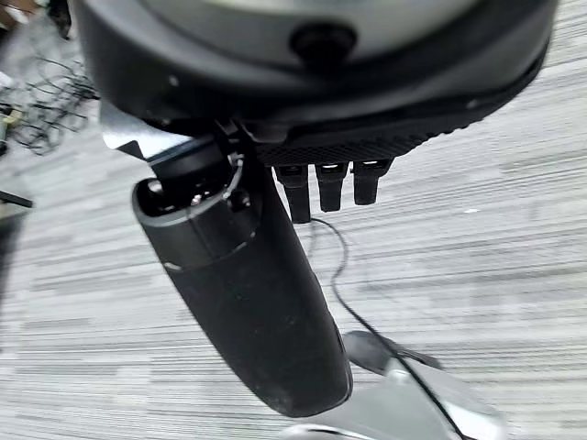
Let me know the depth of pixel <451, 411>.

22 centimetres.

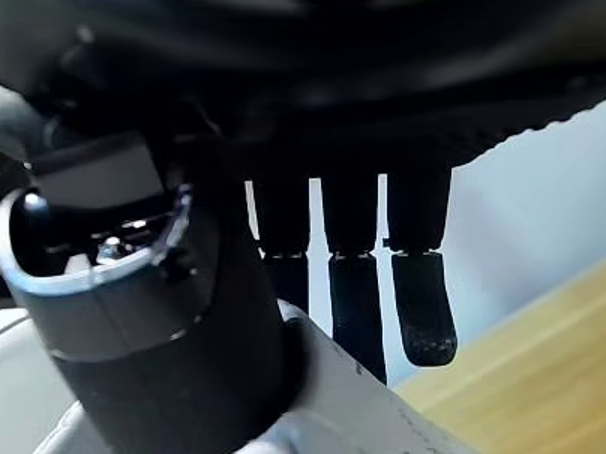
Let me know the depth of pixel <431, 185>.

13 centimetres.

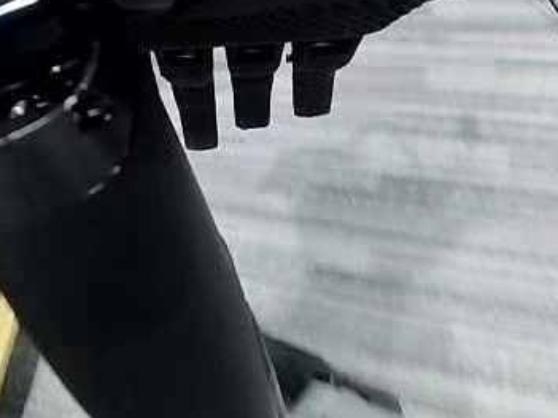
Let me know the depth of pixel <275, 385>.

10 centimetres.

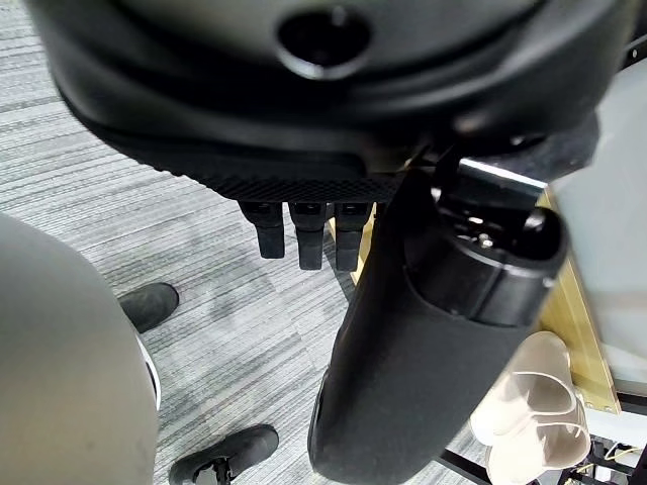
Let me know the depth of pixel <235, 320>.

60 centimetres.

